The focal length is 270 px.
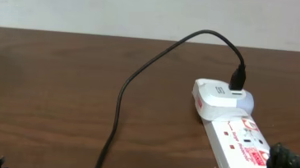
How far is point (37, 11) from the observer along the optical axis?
55.8cm

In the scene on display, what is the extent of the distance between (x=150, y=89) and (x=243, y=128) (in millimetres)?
157

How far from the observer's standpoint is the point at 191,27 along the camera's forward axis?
590 millimetres

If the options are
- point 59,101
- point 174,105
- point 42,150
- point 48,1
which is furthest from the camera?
point 48,1

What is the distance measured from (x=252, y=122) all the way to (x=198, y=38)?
30.7 cm

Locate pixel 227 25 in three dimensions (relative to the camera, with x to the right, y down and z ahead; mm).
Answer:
(166, -128, 591)

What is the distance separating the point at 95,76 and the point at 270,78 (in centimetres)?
31.6

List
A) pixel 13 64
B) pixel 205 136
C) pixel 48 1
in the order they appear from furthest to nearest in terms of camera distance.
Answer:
pixel 48 1 → pixel 13 64 → pixel 205 136

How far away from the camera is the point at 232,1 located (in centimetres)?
56.5

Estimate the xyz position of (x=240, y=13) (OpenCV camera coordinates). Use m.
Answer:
(0.190, -0.150, 0.578)

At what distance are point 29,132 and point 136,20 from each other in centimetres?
34.6

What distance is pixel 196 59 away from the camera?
21.05 inches

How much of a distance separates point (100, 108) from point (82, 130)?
0.165 feet

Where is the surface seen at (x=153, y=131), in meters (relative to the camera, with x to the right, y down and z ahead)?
(0.004, 0.062, 0.349)

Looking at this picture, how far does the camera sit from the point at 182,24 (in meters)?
0.586

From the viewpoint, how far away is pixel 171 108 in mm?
396

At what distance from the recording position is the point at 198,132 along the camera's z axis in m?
0.358

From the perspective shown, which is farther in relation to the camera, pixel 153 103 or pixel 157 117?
pixel 153 103

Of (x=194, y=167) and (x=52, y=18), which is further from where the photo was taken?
(x=52, y=18)

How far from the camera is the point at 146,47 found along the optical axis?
0.562 m

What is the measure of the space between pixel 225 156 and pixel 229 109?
69mm

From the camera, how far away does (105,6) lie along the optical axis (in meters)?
0.558

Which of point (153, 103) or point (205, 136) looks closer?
point (205, 136)
